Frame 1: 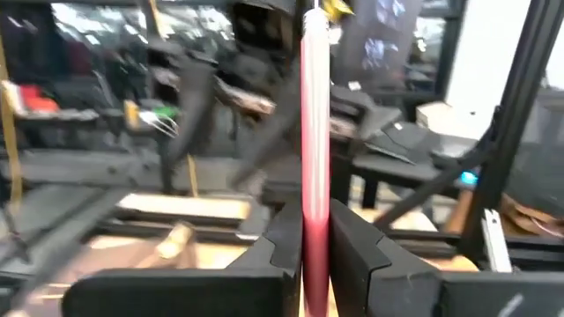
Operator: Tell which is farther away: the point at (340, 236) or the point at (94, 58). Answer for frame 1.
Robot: The point at (94, 58)
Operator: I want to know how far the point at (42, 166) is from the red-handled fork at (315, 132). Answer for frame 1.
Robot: Approx. 3.80m
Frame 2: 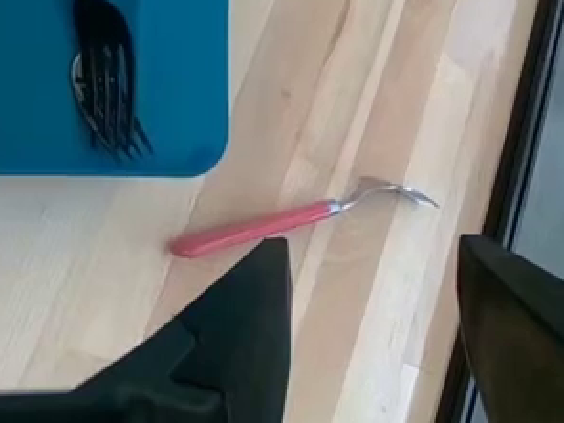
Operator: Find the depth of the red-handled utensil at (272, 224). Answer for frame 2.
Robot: Approx. 0.34m
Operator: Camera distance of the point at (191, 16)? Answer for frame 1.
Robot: Approx. 3.08m
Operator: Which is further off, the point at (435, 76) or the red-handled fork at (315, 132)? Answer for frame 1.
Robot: The point at (435, 76)
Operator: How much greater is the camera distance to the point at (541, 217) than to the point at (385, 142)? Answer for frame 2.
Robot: Approx. 1.70m
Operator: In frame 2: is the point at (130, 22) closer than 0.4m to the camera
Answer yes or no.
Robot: Yes
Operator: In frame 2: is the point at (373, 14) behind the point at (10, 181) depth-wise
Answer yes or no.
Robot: Yes
